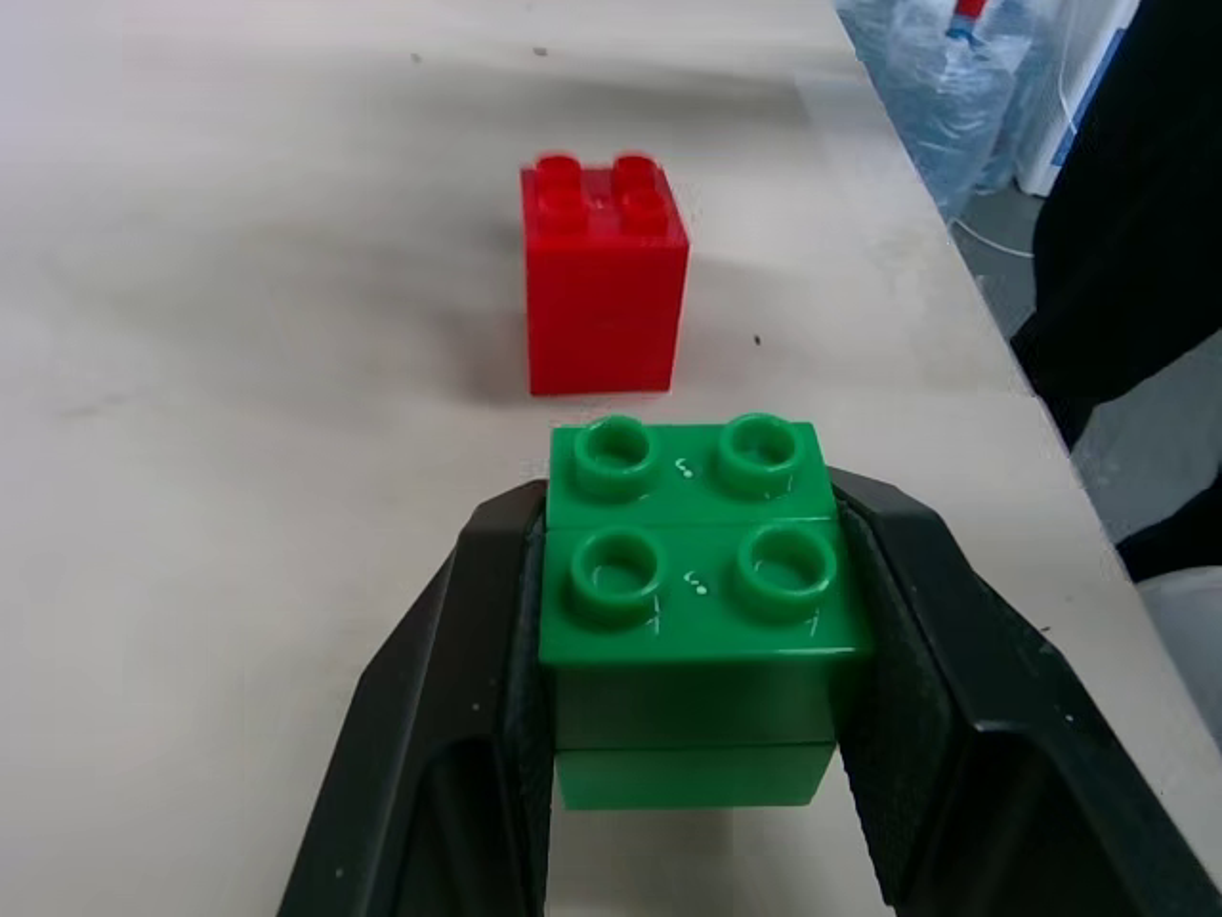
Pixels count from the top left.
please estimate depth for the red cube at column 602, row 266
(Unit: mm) Estimated at 140mm.
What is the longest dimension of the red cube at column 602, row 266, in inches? I'd put the red cube at column 602, row 266 at 2in.
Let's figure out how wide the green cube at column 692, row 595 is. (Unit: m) Just about 0.03m.
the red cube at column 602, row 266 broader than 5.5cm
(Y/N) N
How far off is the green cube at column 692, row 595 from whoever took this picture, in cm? Its depth is about 8cm.
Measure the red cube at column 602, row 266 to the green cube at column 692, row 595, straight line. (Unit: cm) ~8cm
